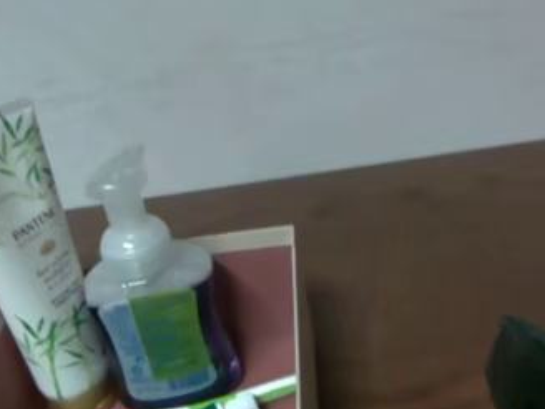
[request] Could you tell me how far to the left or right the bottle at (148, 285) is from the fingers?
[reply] Left by 1.7 inches.
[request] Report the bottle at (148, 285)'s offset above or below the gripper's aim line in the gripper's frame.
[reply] Down by 4.7 inches.
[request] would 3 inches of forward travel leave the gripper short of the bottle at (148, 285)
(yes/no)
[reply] Yes.
